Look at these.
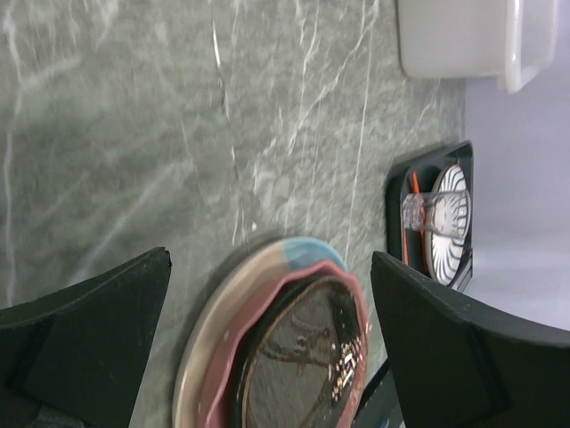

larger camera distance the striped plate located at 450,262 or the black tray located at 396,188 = the striped plate
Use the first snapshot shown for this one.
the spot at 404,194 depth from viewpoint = 0.47 metres
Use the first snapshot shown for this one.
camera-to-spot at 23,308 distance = 0.08 metres
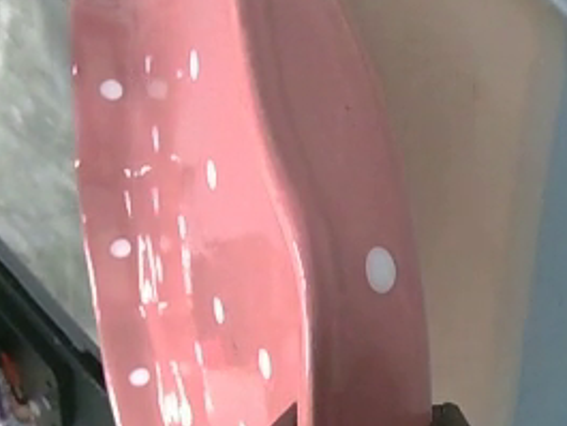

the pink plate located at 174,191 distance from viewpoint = 0.24 metres
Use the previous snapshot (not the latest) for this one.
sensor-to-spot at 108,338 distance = 0.10 metres
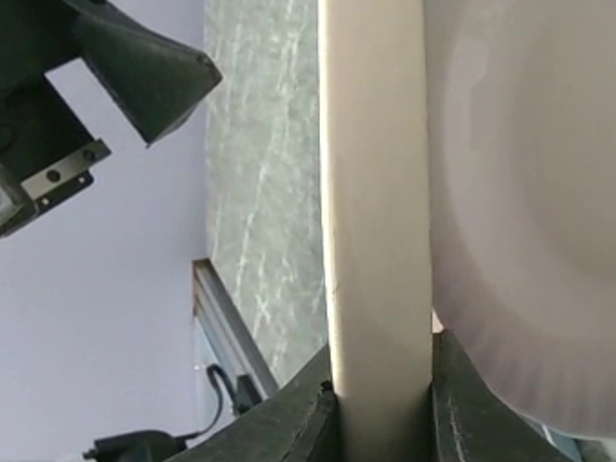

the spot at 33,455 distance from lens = 0.90 metres
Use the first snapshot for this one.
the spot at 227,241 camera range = 0.24 metres
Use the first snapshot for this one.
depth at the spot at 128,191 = 0.18 metres
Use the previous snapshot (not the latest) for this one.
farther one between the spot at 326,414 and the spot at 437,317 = the spot at 437,317
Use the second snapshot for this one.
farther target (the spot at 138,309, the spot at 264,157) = the spot at 138,309
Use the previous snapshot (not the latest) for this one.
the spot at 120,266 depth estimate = 0.27 metres
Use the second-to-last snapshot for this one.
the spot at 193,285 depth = 0.24 metres
